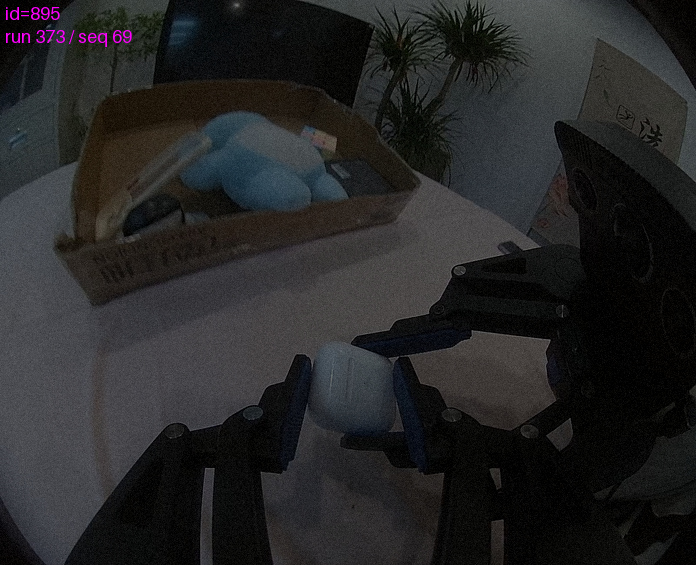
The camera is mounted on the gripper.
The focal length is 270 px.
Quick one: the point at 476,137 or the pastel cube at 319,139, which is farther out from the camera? The point at 476,137
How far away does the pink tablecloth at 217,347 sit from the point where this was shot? About 181mm
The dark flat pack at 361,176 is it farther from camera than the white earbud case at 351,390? Yes
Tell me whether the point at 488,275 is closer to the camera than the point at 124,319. Yes
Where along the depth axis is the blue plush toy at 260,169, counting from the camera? About 210mm
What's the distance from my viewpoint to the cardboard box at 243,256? About 258mm
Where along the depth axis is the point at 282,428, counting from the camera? About 74mm
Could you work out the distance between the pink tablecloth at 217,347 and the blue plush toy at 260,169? About 154mm
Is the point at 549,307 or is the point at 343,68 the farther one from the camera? The point at 343,68
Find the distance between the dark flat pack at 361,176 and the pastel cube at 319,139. About 85mm
